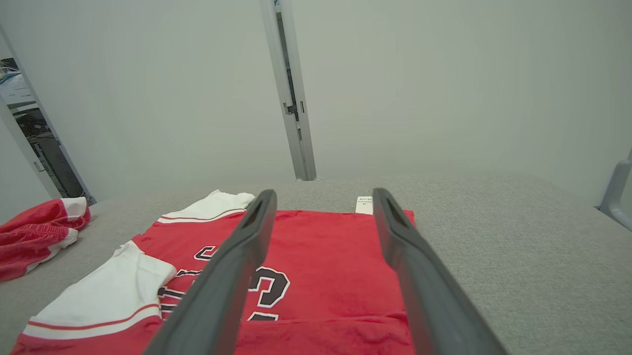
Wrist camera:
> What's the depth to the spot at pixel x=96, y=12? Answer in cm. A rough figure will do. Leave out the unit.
73
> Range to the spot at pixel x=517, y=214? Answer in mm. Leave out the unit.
335
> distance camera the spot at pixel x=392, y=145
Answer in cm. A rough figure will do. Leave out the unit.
76
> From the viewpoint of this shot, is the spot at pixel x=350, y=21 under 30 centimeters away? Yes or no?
No.
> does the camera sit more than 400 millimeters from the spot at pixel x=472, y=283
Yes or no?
No.
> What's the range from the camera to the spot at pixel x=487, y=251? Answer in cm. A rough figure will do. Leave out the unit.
28
